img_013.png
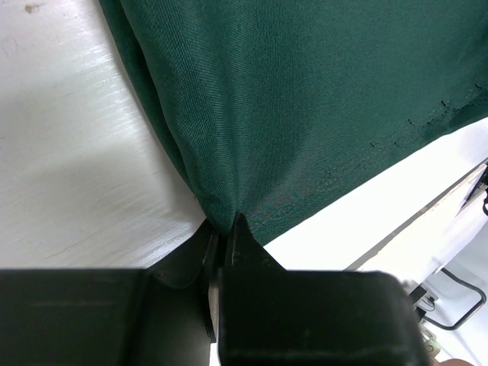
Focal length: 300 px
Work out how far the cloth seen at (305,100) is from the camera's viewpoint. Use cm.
13.7
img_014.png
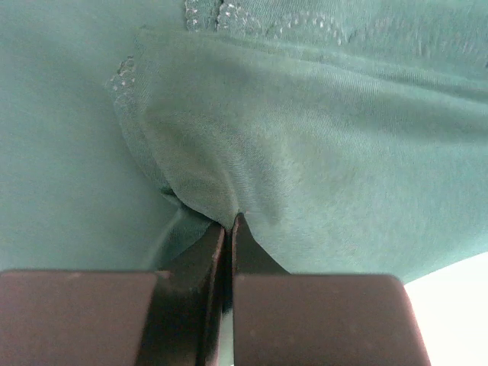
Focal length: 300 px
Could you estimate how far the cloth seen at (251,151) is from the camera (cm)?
13.6
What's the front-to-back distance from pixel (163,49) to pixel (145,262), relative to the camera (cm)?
4.1
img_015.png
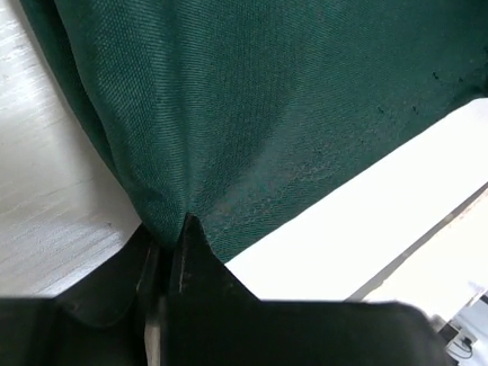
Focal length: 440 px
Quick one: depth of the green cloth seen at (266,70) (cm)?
14.0
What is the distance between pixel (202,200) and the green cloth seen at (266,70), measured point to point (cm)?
4.7
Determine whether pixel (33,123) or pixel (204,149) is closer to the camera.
pixel (33,123)
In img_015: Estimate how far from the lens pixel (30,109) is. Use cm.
9.6
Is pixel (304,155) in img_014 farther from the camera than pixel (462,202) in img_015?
no
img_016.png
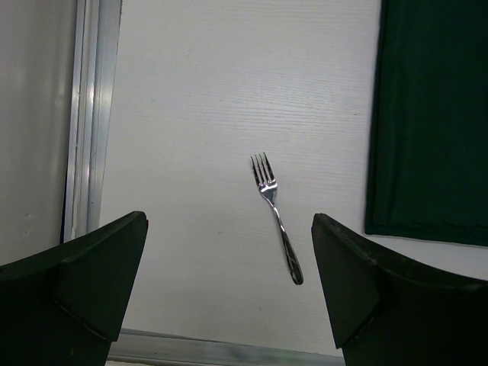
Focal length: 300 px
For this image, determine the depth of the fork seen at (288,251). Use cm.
36.0
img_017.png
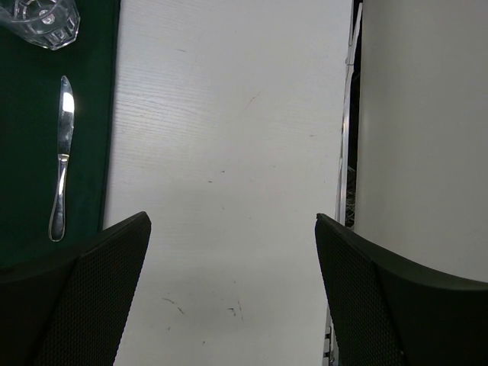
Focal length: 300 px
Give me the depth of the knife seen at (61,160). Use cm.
34.0
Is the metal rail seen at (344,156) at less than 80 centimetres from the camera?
yes
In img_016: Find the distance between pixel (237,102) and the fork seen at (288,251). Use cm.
19.2
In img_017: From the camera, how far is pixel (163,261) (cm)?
37.9
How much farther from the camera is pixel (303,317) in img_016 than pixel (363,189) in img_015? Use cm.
11.4
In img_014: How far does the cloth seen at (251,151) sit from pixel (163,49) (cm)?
5.8
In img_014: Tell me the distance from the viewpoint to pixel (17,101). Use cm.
12.9
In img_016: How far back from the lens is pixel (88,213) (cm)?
40.1
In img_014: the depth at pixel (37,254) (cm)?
16.0
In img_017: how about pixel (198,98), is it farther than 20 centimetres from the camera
yes
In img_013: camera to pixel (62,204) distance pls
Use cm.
10.0
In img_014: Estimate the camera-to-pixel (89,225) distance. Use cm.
15.7
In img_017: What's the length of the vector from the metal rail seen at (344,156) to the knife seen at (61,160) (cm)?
38.3
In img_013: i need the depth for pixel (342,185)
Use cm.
20.2
